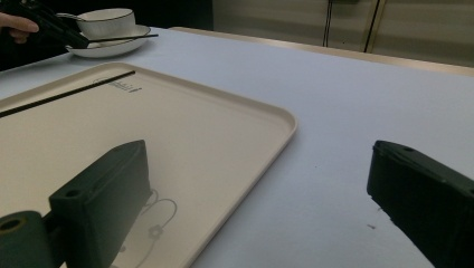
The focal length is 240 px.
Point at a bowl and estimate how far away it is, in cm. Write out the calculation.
Position in the image: (108, 22)
Opposite edges: (79, 26), (134, 20)
Apparent size = √((134 − 79)² + (26 − 20)²) = 55 px
Actual size ≈ 10.4 cm
Depth = focal length × actual size ÷ apparent size = 240 × 10.4 ÷ 55 = 45.4 cm
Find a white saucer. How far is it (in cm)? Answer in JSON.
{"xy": [104, 49], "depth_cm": 46.5}
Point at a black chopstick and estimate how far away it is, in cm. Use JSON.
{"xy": [21, 108], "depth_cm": 33.6}
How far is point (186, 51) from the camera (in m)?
0.498
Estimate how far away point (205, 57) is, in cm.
46.5
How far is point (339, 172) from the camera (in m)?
0.219
